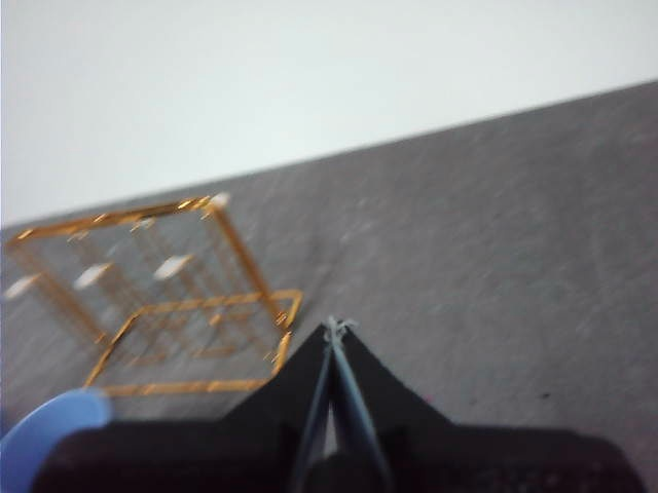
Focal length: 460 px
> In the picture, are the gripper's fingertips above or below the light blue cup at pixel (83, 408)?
above
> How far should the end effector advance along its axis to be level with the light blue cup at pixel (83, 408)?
19.3 centimeters
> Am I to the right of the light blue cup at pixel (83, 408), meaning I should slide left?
yes
